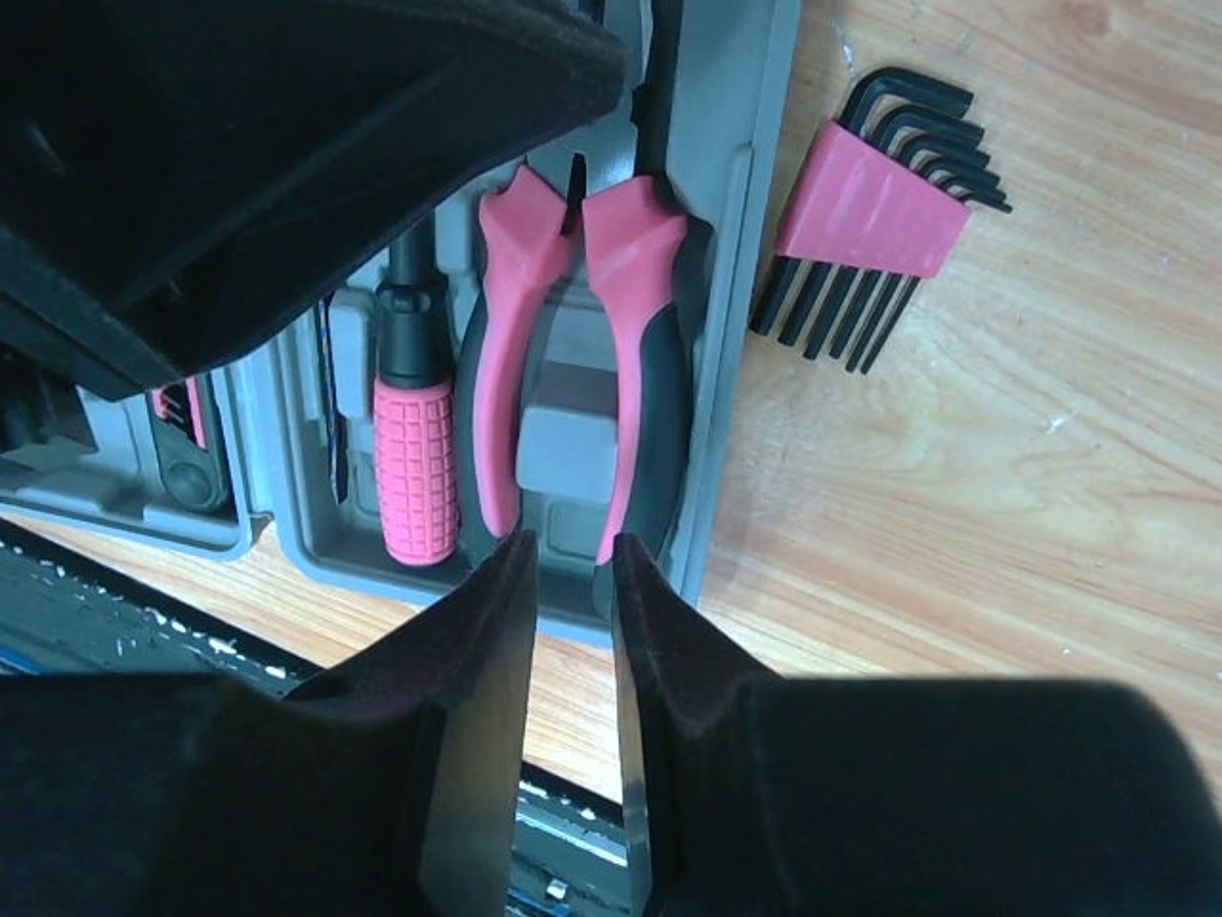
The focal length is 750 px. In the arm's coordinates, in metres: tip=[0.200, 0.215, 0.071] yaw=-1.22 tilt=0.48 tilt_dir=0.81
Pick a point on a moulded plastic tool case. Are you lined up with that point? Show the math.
Moulded plastic tool case: at (736, 42)
Going straight down, the gripper lands at: (605, 486)
Error right in the picture ≈ 0.023 m
Error up in the picture ≈ 0.093 m
Picture right, in the arm's axes = (cos(yaw), sin(yaw)) = (cos(-1.22), sin(-1.22)) = (0.344, -0.939)
Picture up, in the arm's axes = (-sin(yaw), cos(yaw)) = (0.939, 0.344)
Move = error right × picture right + error up × picture up = 0.023 × (0.344, -0.939) + 0.093 × (0.939, 0.344) = (0.095, 0.010) m
Target = tip + move = (0.200, 0.215) + (0.095, 0.010) = (0.295, 0.225) m
Length of the move = √(0.095² + 0.010²) = 0.096 m
Lined up (within 0.02 m)? 0.096 ≥ 0.02, so no
